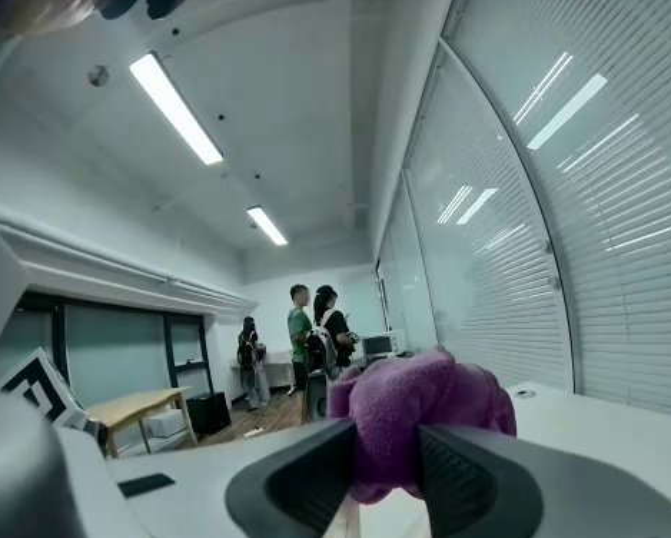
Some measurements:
Which object lies further away from the lens, the spot at pixel column 429, row 341 or the spot at pixel column 541, row 289?
spot at pixel column 429, row 341

is there a bunched purple terry cloth here
yes

Which is nearer to us in this shot, the spot at pixel column 408, row 331 or the spot at pixel column 222, row 401?
spot at pixel column 408, row 331

